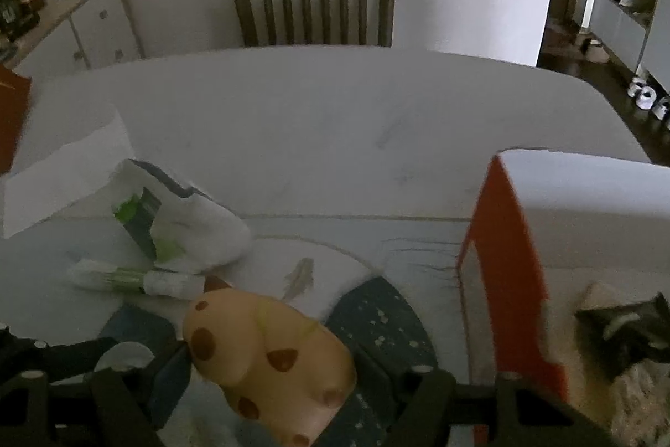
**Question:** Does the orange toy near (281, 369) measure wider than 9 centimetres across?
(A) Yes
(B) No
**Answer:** (B) No

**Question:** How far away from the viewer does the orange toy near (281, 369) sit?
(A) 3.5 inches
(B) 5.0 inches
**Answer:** (B) 5.0 inches

